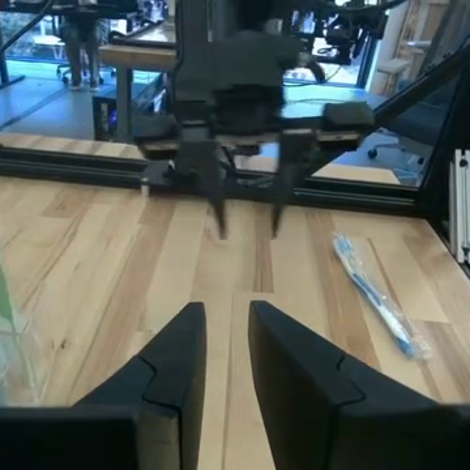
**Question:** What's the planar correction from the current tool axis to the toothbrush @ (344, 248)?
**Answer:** Shift 17.5 centimetres to the right and 13.2 centimetres down.

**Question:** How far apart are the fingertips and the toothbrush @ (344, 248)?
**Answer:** Around 44.4 centimetres, I'd say.

